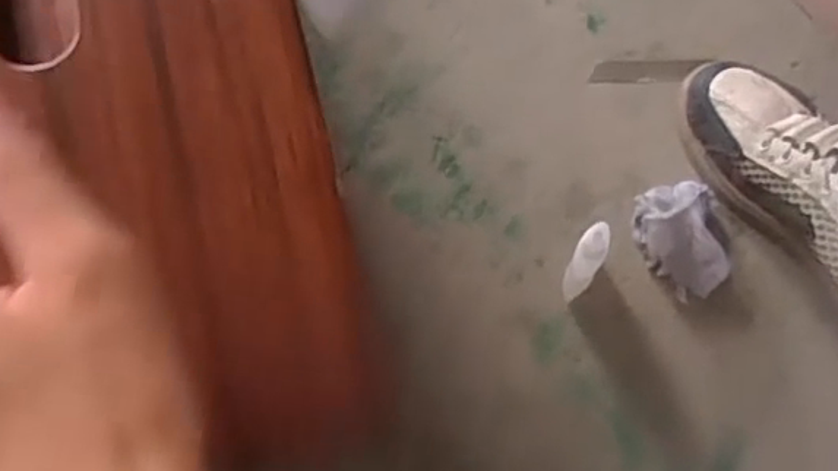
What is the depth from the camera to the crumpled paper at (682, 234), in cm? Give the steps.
Edges: (688, 179), (688, 304)
Real size parallel to the image plane ≈ 9.3 cm
Apparent size = 304 - 179 = 125 px
Focal length ≈ 840 px
Depth = focal length * real size / apparent size = 840 * 9.3 / 125 = 62.5 cm
